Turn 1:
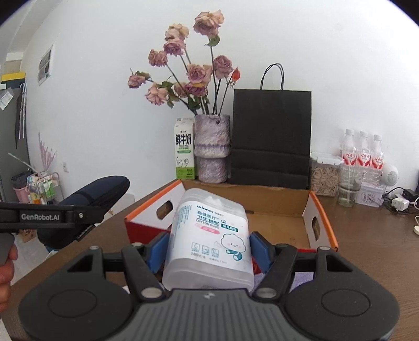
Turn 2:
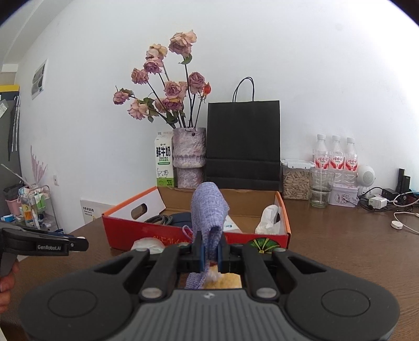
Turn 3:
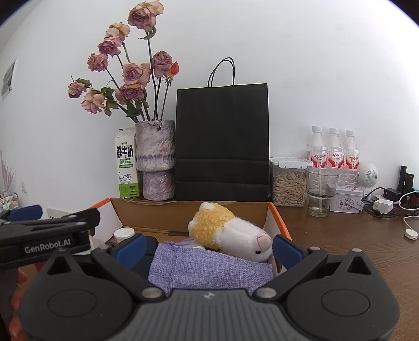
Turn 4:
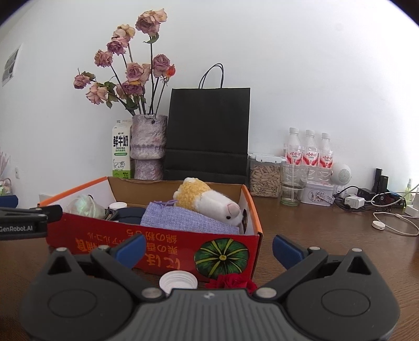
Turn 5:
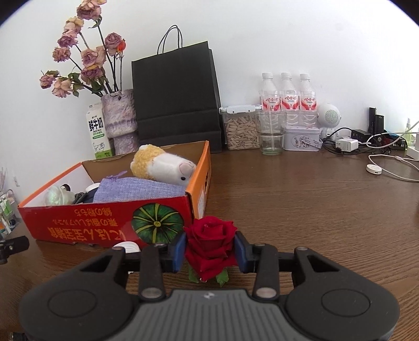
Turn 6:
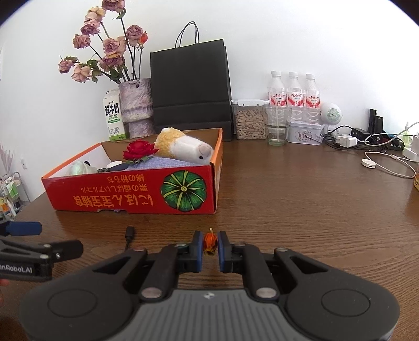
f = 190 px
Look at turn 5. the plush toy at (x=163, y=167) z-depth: 11.5 inches
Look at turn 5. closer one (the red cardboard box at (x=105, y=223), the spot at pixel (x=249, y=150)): the red cardboard box at (x=105, y=223)
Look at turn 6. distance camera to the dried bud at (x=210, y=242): 5.1 inches
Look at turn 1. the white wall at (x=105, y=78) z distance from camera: 33.7 inches
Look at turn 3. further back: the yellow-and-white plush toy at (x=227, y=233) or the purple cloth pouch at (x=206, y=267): the yellow-and-white plush toy
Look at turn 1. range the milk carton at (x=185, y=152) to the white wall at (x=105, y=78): 28.1 inches
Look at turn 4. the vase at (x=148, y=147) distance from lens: 23.4 inches
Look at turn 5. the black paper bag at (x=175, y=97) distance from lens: 20.0 inches
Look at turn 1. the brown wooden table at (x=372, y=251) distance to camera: 10.9 inches
